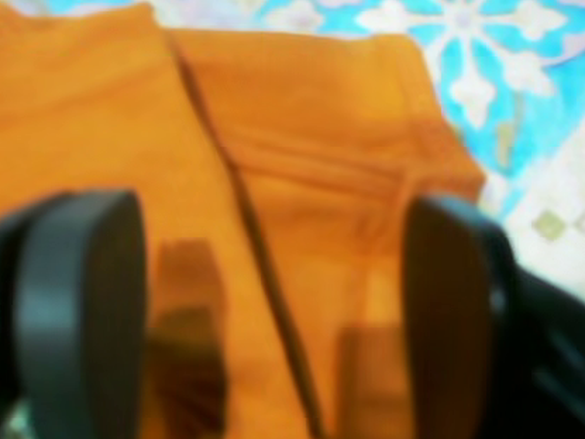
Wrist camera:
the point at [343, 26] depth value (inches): 9
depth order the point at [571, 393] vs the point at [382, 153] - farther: point at [382, 153]
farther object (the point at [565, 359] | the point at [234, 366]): point at [234, 366]
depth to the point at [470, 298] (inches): 4
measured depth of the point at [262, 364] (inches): 6
